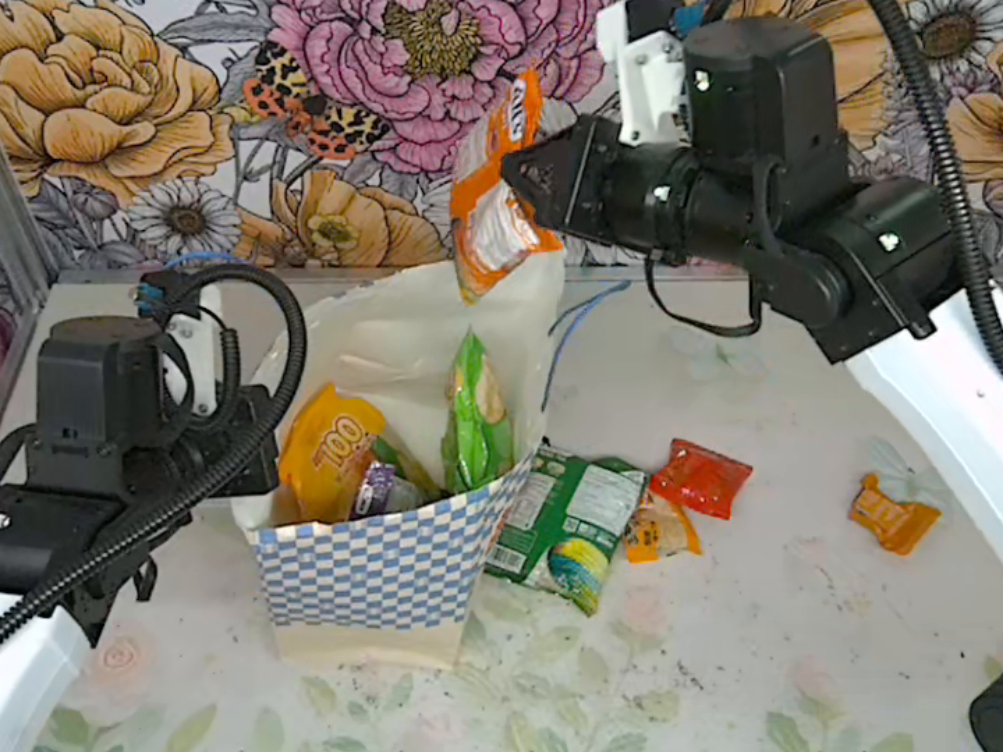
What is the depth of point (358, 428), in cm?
95.5
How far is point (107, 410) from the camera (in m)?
0.54
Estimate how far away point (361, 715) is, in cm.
89.8
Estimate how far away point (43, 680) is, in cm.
48.7
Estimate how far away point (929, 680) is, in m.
0.93
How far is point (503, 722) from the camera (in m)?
0.90
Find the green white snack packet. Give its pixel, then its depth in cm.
(562, 521), 98.7 cm
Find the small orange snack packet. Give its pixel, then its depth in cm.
(900, 528), 101.2 cm
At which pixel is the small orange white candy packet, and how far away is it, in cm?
(661, 528), 99.2 cm
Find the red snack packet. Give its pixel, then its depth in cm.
(704, 481), 101.2 cm
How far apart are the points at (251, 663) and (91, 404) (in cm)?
45.5
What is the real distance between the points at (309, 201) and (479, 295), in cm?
47.7
